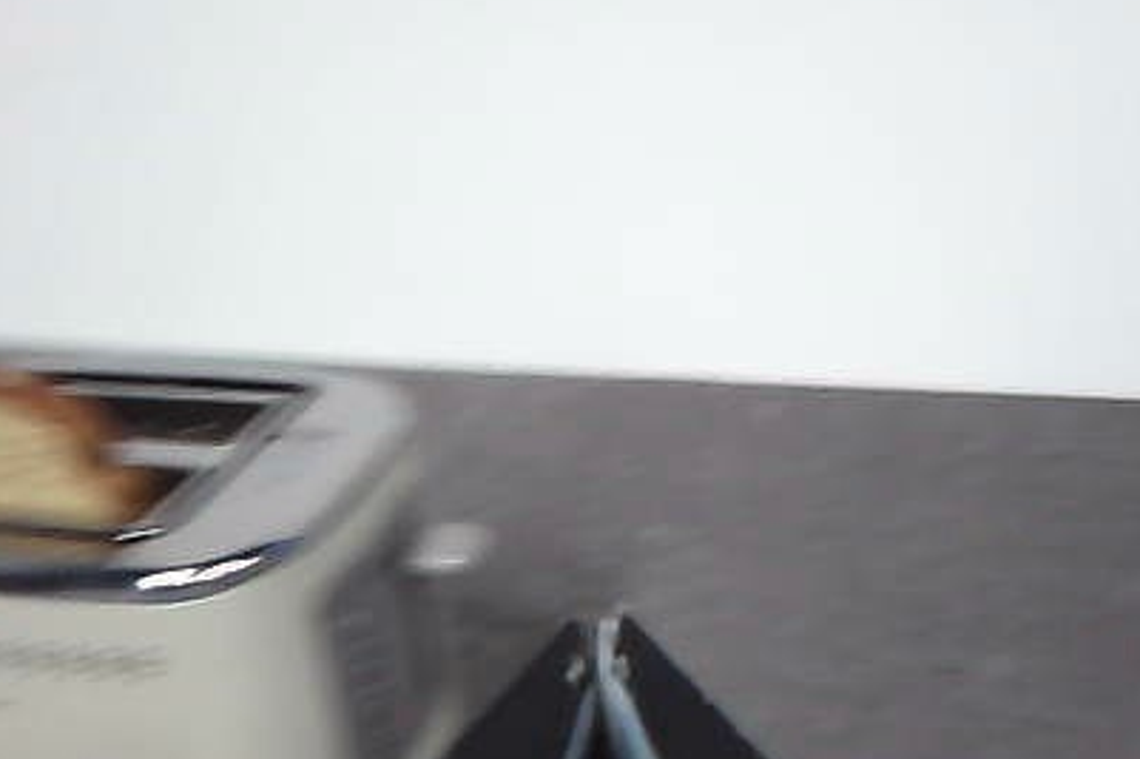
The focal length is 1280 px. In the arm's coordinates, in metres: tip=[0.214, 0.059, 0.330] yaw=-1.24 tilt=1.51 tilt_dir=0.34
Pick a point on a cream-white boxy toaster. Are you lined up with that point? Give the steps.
Cream-white boxy toaster: pixel (66, 666)
Where the gripper would land, going straight down: below the image
Offset right in the image ≈ -0.189 m
Offset up in the image ≈ 0.259 m
Image right, in the arm's axes = (cos(yaw), sin(yaw)) = (cos(-1.24), sin(-1.24)) = (0.325, -0.946)
Image up, in the arm's axes = (-sin(yaw), cos(yaw)) = (0.946, 0.325)
Move = offset right × image right + offset up × image up = -0.189 × (0.325, -0.946) + 0.259 × (0.946, 0.325) = (0.184, 0.263) m
New position = tip + move = (0.214, 0.059) + (0.184, 0.263) = (0.398, 0.322) m
Length of the move = √(0.184² + 0.263²) = 0.321 m
Lined up (within 0.02 m)? 0.321 ≥ 0.02, so no
